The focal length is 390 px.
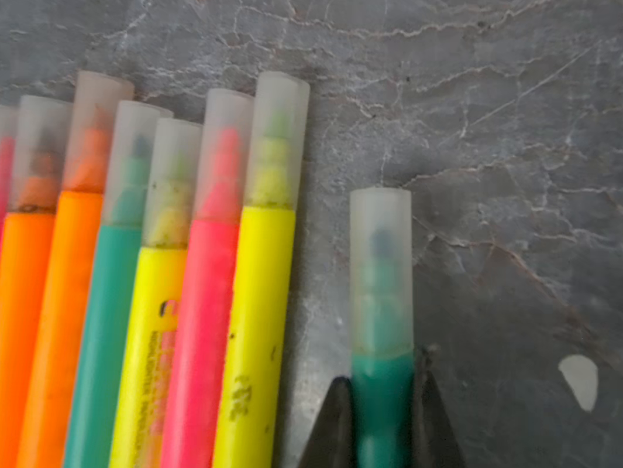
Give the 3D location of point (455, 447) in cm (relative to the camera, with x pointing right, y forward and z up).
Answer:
(2.5, 7.1, -3.4)

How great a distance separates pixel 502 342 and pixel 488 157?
46 mm

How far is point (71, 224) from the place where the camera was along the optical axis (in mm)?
135

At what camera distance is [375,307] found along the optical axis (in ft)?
0.302

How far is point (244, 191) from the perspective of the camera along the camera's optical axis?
116 mm

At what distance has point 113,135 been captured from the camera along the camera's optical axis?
5.31 inches

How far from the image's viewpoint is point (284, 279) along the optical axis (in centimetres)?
11.5

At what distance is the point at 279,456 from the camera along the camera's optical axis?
0.126m

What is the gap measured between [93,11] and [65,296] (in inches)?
3.68

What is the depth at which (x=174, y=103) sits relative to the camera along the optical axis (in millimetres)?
138

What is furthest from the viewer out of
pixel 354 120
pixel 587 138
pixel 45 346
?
pixel 45 346

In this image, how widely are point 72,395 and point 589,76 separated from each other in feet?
0.554

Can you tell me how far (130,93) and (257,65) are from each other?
0.045 metres

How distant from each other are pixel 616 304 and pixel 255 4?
13.3 centimetres

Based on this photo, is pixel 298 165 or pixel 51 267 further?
pixel 51 267

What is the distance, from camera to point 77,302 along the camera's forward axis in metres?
0.136

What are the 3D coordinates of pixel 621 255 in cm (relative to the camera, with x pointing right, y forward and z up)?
(7.7, 8.9, -0.5)

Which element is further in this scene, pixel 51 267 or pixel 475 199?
pixel 51 267

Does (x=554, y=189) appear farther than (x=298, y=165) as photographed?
No

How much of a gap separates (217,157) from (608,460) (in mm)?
124

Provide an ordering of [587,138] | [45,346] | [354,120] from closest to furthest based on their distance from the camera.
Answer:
[587,138] < [354,120] < [45,346]

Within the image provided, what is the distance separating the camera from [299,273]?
12.2cm

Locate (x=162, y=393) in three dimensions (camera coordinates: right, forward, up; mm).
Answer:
(-39, 126, -40)
